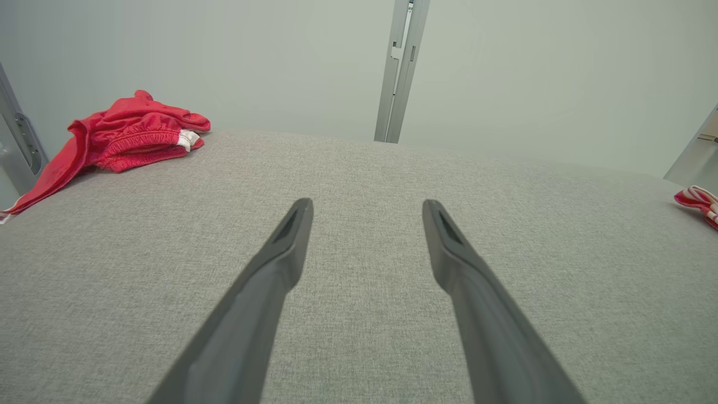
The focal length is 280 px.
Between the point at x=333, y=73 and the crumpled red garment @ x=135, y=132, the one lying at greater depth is the point at x=333, y=73.
